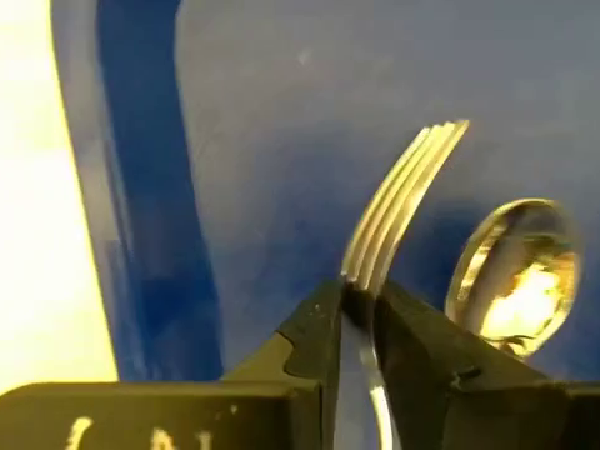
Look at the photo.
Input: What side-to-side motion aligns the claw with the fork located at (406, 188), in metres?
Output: right: 0.014 m
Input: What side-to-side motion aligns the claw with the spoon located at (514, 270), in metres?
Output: right: 0.038 m
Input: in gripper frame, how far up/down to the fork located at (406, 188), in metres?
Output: up: 0.028 m
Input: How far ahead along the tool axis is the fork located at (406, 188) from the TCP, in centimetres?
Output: 1.1 cm
